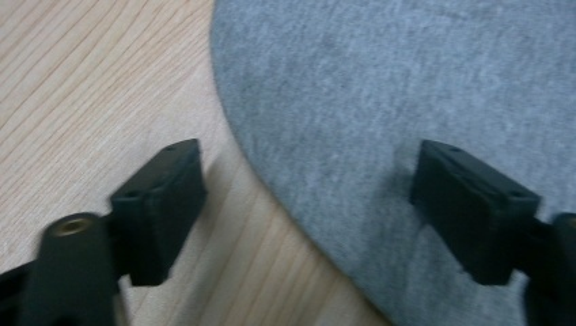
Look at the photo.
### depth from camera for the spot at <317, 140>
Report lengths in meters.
0.108 m.

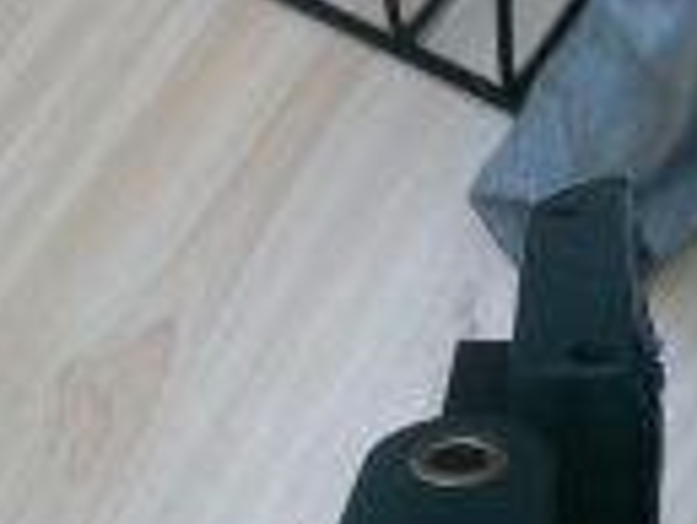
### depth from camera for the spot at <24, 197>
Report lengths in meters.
0.301 m.

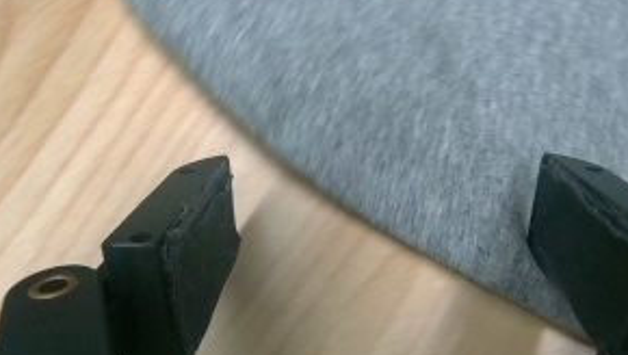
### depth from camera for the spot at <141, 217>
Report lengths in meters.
0.074 m.

